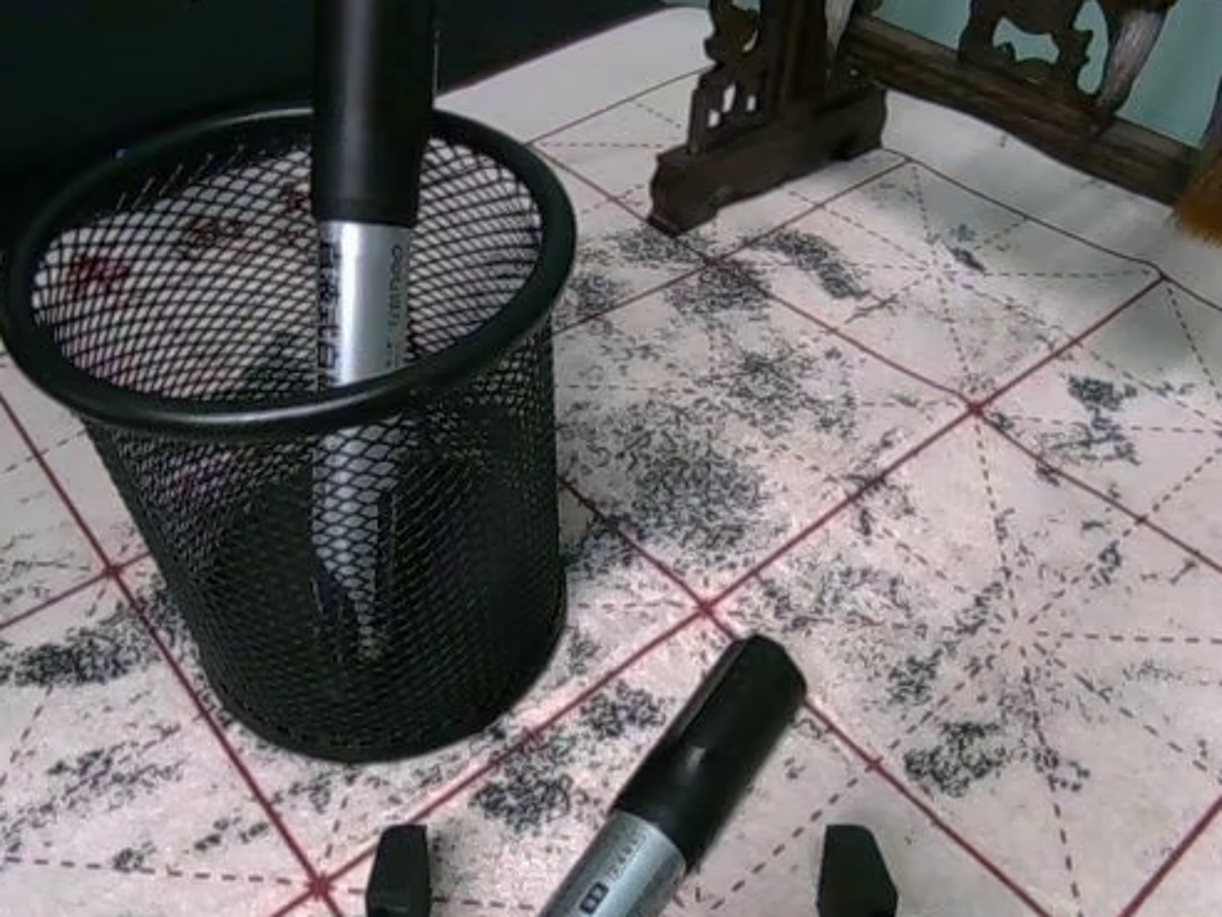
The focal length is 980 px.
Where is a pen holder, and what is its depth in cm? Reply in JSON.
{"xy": [381, 575], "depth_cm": 15.6}
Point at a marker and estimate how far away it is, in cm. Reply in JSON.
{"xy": [649, 841], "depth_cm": 16.9}
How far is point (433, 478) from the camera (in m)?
0.147
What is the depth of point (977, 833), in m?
0.186
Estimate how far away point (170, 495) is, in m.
0.144
